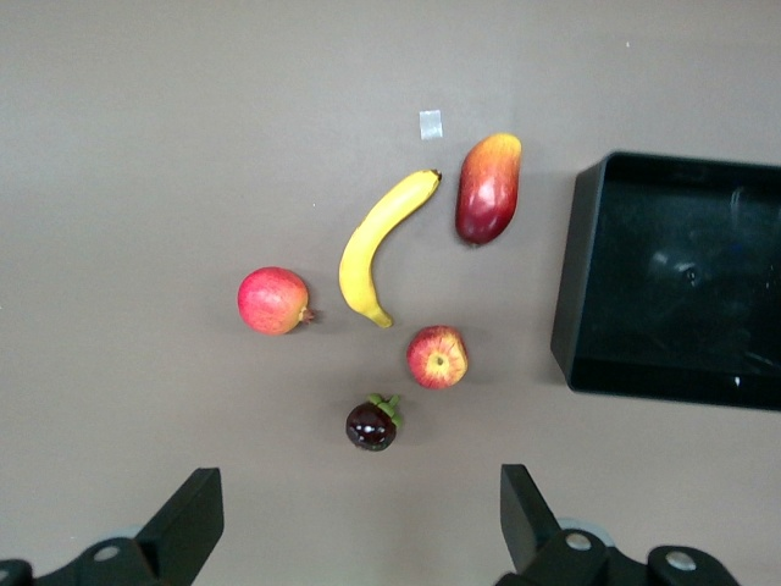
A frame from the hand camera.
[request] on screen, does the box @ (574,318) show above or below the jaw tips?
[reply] above
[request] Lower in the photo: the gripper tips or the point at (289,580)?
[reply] the point at (289,580)
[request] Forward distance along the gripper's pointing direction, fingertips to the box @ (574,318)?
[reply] 31.1 centimeters
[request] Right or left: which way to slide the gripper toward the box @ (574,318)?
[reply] right
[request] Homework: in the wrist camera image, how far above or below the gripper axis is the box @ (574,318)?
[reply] 1.5 centimeters up
